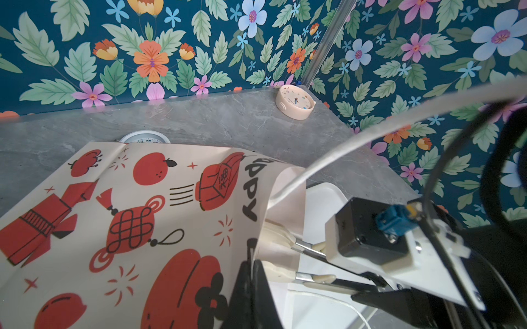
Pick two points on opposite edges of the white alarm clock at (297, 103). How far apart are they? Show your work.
Physical span: about 11.9 cm
Edges: (277, 93), (312, 111)
Apparent span = sqrt((312 - 277)^2 + (111 - 93)^2) = 39 px
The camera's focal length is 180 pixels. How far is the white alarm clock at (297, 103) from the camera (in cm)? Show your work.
Distance = focal length * physical span / apparent span = 180 * 11.9 / 39 = 54.9 cm
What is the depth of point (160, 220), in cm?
18.0
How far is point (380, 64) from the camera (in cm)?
58.8
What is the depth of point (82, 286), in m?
0.16
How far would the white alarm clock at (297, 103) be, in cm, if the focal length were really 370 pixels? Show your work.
Distance = focal length * physical span / apparent span = 370 * 11.9 / 39 = 112.9 cm
